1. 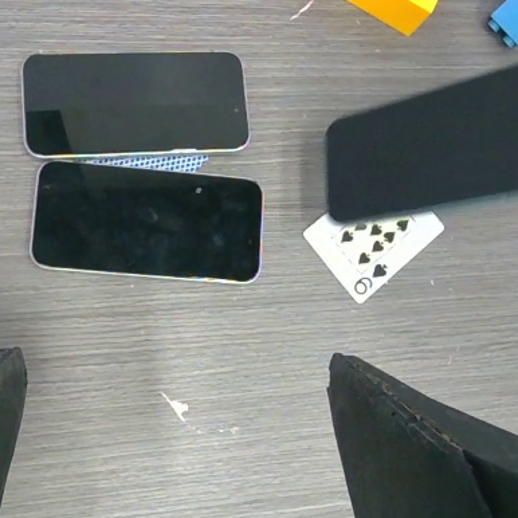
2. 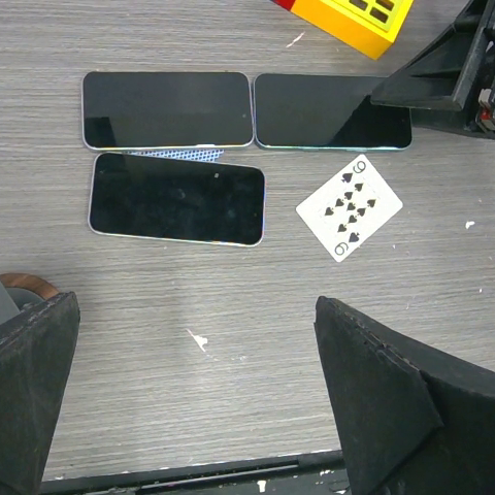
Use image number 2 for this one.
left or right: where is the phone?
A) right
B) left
B)

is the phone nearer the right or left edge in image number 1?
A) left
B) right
A)

